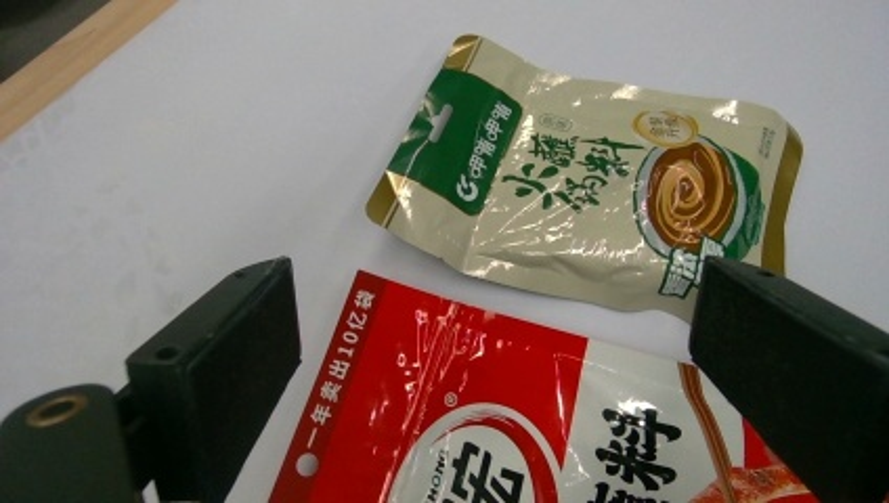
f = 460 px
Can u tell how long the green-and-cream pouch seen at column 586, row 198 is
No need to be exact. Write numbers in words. One hundred seventy-six millimetres.
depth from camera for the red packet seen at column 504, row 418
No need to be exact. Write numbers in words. One hundred eighty millimetres.
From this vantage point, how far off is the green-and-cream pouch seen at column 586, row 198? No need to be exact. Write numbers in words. Two hundred seven millimetres.
